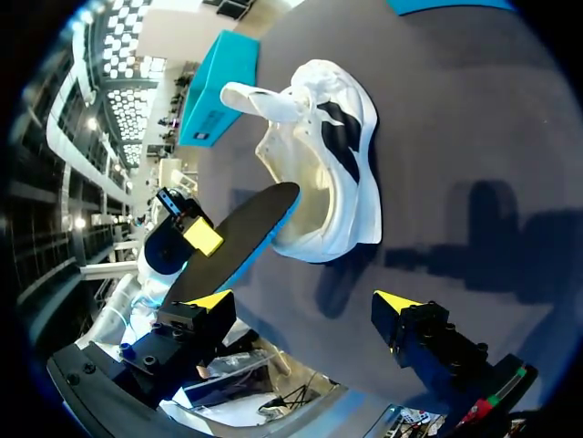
Prompt: what is distance of the surface at (456,264) to the camera
Response: 15.6 cm.

Prompt: depth check: the surface at (447,154) beyond the surface at (199,77)? Answer yes or no.
Response: No.

Prompt: between the surface at (254,211) and the surface at (240,252) which is further from camera
Response: The surface at (254,211).

Prompt: i need the depth for the surface at (432,187)
Response: 17.3 cm.

Prompt: Estimate how far from the lens the surface at (178,85) is.
Response: 520.9 cm.

Prompt: How far do you reckon the surface at (447,154) is from the surface at (432,187)?
Response: 4.3 cm.

